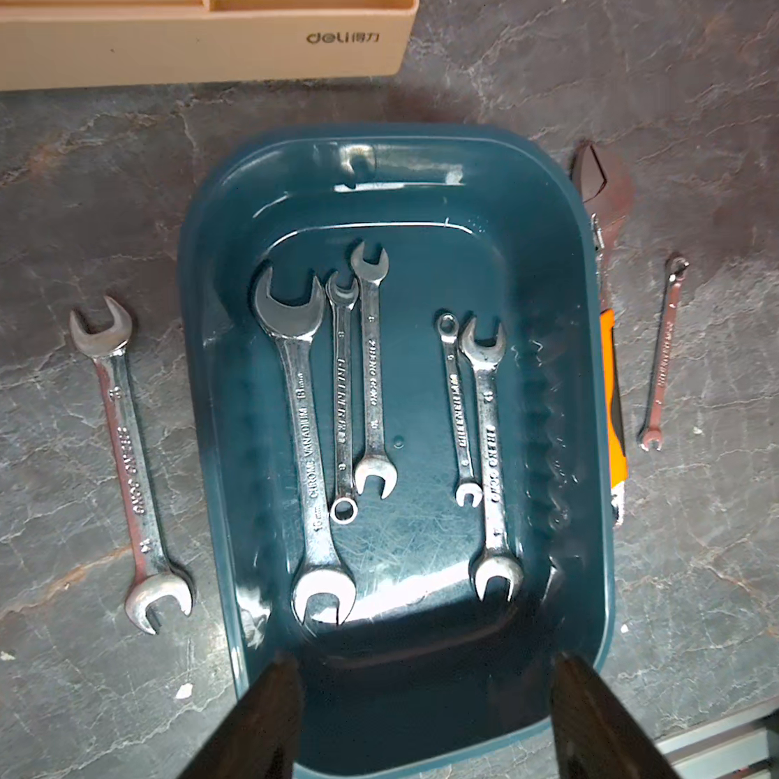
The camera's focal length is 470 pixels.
- gripper centering move for the shorter wrench @ (447, 325): 1.1 cm to the right; 1.4 cm up
- sideways offset of the steel open-ended wrench @ (493, 564) from fingertips: 3.8 cm to the right
- forward reach from the gripper tips to the steel open-ended wrench @ (493, 564): 13.7 cm
- approach-axis distance from the jaw tips to the shorter wrench @ (447, 325): 18.3 cm
